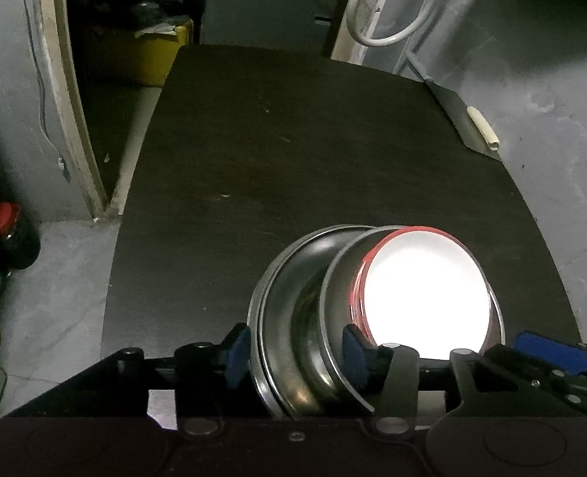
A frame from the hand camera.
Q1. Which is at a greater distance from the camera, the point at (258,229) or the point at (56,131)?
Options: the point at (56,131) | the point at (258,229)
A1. the point at (56,131)

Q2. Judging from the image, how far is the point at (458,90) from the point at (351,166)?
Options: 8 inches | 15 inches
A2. 15 inches

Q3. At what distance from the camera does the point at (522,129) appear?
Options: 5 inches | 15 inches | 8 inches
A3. 15 inches

